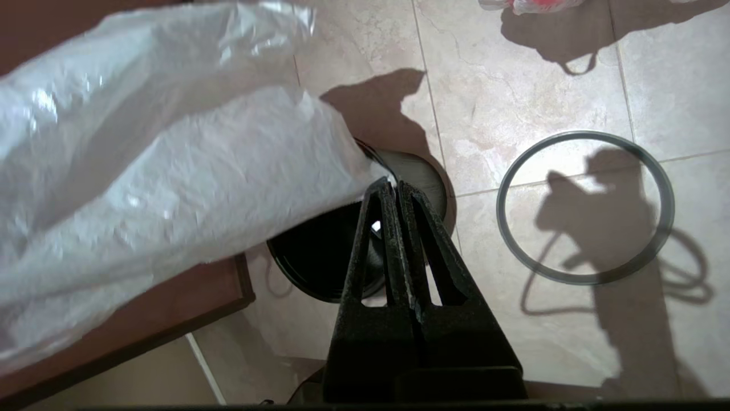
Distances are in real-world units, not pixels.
Could you work out the distance between pixel (612,210) and pixel (685,225)?
Answer: Just about 0.095 m.
What's the z-distance of pixel (529,320) from the camera?
Answer: Around 0.664 m.
For this image, determine the depth of pixel (578,348).
Answer: It's 0.629 m away.
Give me the range from the camera to pixel (685,225).
Answer: I'd estimate 0.538 m.
